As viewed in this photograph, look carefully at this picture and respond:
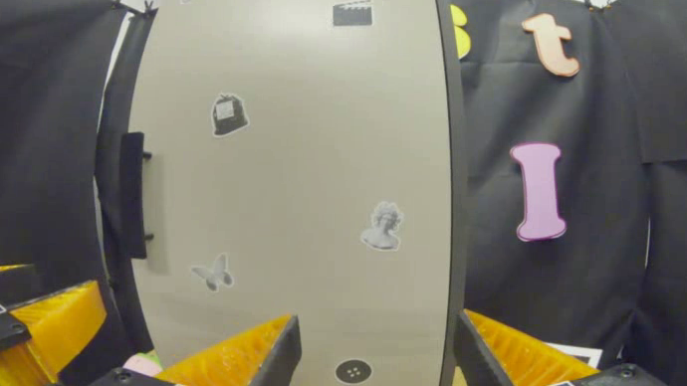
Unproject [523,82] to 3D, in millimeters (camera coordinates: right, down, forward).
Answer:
(496, -358, 746)

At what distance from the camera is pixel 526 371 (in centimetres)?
8.2

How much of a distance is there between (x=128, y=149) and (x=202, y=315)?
23.8 cm

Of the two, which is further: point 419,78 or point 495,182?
point 495,182

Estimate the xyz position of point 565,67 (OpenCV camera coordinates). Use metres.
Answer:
(0.650, -0.435, 0.717)

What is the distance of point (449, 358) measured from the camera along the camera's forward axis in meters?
0.31

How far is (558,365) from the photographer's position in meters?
0.08

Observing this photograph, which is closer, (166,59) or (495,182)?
(166,59)

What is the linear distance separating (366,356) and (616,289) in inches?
34.40

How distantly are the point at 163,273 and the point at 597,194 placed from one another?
100.3 centimetres

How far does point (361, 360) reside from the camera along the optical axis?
12.53 inches

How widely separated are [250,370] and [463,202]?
0.866 feet

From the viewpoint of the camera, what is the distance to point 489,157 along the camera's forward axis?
0.76 meters

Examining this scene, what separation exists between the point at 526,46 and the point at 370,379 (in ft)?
3.28

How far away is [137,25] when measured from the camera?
2.850 feet

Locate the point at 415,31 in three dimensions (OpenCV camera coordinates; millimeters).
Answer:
(76, -203, 305)

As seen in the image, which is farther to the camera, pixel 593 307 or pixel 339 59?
pixel 593 307

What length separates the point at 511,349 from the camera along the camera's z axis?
101 mm

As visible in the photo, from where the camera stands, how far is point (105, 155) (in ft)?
2.82

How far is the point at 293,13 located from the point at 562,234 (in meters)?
0.84

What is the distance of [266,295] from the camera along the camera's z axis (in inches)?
12.87
